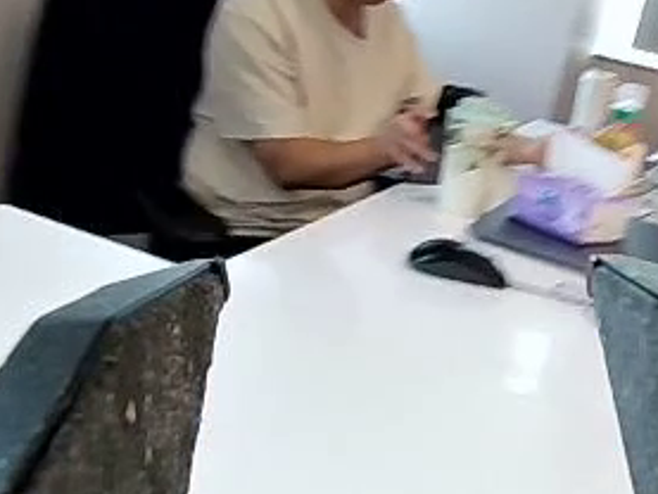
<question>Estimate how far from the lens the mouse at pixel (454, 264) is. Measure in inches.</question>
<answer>~27.9 inches</answer>
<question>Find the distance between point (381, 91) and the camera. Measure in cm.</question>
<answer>~113.3 centimetres</answer>
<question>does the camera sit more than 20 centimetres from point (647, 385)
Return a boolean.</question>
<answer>false</answer>
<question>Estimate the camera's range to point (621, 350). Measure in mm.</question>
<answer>~87 millimetres</answer>
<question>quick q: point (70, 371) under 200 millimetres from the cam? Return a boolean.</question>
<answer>true</answer>
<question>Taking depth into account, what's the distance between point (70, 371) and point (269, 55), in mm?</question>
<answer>~1034 millimetres</answer>
